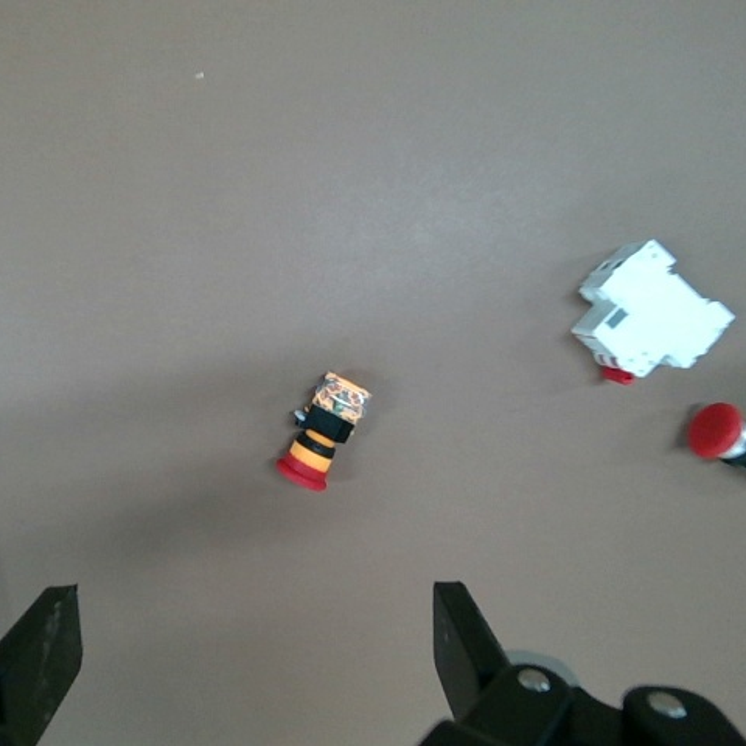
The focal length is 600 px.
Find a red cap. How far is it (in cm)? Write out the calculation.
Position in the image: (715, 428)
Edge pixels: (693, 451), (735, 409)
Span in the image = √((735 − 693)² + (451 − 409)²) = 59 px
Real span ≈ 3.6 cm
Depth = focal length × real span ÷ span in the image = 600 × 3.6 ÷ 59 = 36.6 cm
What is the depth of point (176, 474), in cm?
43.4
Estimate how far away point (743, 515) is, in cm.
42.1
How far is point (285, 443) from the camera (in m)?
0.428
